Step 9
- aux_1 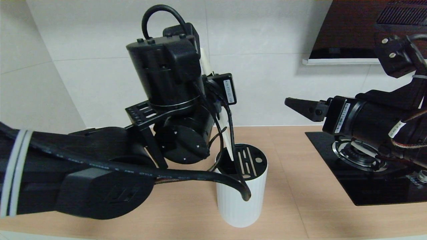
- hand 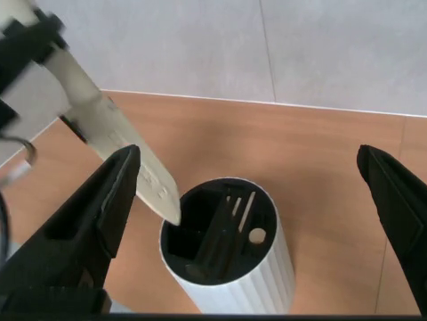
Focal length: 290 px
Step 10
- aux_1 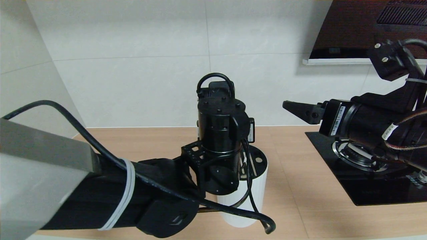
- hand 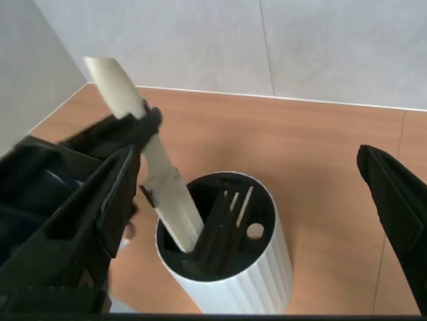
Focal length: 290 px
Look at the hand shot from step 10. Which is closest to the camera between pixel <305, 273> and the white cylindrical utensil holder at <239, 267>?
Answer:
The white cylindrical utensil holder at <239, 267>
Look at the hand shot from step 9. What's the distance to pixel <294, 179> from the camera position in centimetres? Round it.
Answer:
62 cm
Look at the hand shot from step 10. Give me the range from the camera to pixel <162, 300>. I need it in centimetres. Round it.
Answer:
50 cm
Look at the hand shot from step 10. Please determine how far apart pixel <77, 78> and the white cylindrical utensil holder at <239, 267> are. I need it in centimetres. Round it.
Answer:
109 cm
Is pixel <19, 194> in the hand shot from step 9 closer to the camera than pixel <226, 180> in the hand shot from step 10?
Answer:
Nope
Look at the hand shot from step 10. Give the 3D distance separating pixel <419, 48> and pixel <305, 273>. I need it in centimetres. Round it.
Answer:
47 cm
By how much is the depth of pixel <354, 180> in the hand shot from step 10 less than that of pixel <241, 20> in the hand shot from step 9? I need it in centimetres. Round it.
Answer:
11 cm
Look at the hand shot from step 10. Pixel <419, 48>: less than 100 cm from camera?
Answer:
Yep
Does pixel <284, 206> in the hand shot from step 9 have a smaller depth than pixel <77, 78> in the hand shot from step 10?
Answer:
Yep
